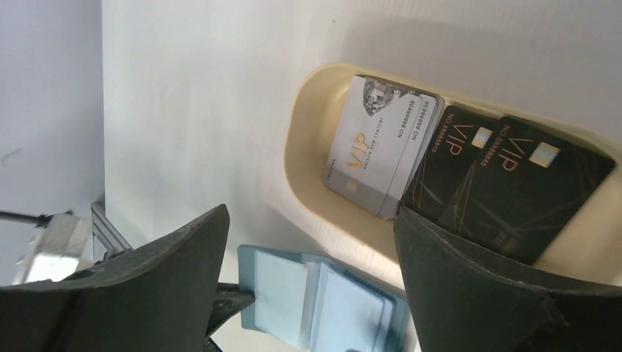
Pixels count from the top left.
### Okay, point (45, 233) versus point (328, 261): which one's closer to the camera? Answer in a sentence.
Point (45, 233) sits closer.

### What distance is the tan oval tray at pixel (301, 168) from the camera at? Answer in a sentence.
It's roughly 23.8 cm from the lens.

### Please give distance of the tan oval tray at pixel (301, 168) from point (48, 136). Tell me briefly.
About 55.0 cm, straight-line.

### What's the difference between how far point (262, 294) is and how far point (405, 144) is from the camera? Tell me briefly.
Around 9.5 cm deeper.

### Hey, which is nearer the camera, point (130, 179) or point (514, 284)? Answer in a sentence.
Point (514, 284) sits closer.

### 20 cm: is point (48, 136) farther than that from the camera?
Yep.

